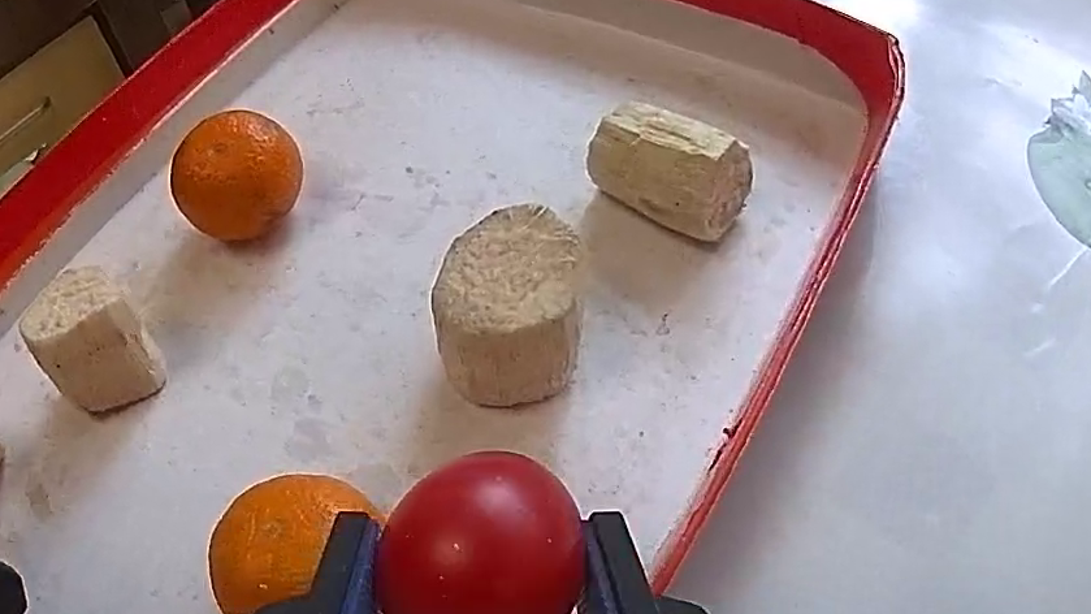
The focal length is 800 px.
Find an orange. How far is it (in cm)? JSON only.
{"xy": [239, 164], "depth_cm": 19.8}
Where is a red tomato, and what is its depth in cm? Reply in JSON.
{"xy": [477, 575], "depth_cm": 10.2}
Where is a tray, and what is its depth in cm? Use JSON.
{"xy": [441, 59], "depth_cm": 25.4}
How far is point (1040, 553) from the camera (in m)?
0.133
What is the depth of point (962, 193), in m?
0.194
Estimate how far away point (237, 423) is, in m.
0.184
